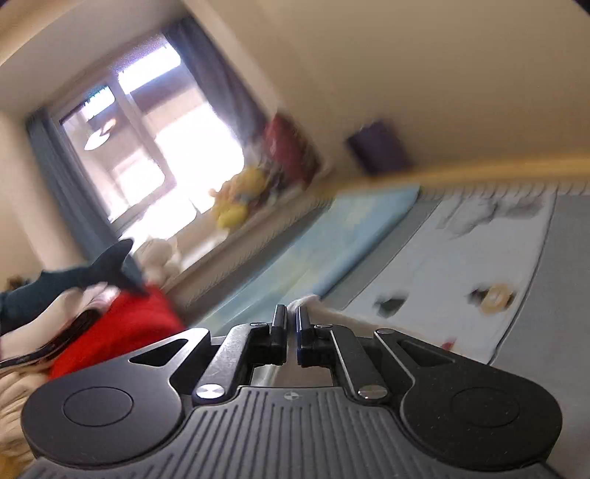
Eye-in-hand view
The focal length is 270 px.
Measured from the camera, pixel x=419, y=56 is 81 cm away.
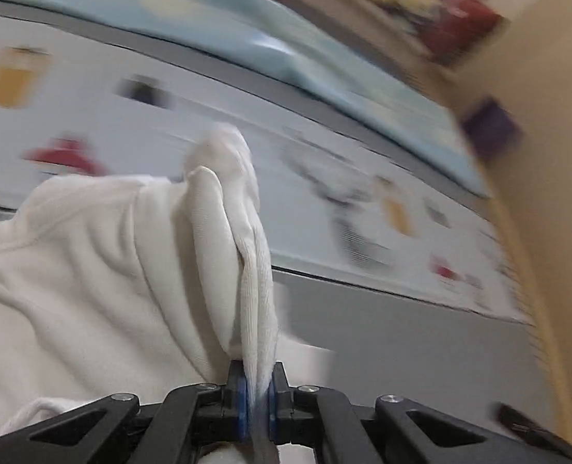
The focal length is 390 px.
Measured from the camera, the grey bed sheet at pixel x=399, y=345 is 47 cm away.
